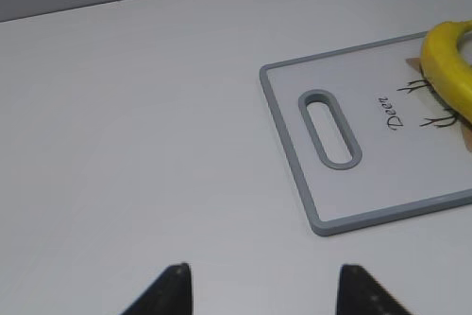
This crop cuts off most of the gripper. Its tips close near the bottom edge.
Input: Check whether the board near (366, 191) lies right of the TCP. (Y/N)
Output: Y
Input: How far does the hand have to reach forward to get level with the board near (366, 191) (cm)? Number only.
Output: 27.2
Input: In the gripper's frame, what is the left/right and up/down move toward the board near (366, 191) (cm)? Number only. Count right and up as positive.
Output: 9.3, -8.1
